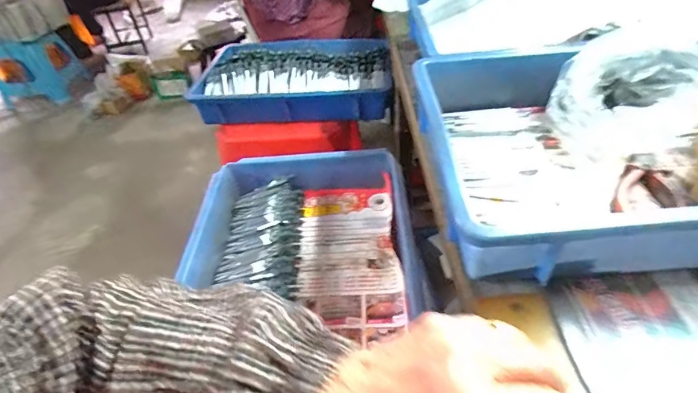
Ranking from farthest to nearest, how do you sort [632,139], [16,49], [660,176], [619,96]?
[16,49]
[619,96]
[632,139]
[660,176]

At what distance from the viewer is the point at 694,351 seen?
0.954 ft

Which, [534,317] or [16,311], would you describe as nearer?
[16,311]

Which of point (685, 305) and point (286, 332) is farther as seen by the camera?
point (685, 305)

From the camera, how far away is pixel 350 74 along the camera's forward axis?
33.75 inches

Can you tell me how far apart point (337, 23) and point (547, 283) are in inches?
43.83

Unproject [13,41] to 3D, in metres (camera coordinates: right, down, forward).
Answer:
(-1.691, -0.783, 2.051)

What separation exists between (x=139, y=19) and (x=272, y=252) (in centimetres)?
236.8

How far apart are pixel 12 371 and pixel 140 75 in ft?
6.190

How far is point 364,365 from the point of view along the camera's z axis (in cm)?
22.0

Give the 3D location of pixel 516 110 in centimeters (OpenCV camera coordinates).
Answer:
(20.8, -10.7, 50.5)

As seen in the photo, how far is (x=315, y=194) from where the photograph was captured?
676 mm

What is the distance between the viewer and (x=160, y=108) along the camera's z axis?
1808 millimetres

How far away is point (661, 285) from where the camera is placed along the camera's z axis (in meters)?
0.329

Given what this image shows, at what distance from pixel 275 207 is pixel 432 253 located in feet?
0.825

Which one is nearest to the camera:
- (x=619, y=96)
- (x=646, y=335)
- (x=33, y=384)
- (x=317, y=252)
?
(x=33, y=384)

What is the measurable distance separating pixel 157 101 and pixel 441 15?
1.634 m

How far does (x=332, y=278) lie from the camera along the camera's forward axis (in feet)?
1.857

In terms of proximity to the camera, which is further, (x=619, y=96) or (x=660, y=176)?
(x=619, y=96)

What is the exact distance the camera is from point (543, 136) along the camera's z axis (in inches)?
18.74

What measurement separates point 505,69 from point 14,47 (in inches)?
101.68

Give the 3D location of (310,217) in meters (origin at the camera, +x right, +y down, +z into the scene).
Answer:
(-0.062, 0.034, 0.649)

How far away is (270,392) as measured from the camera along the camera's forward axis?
0.701 ft
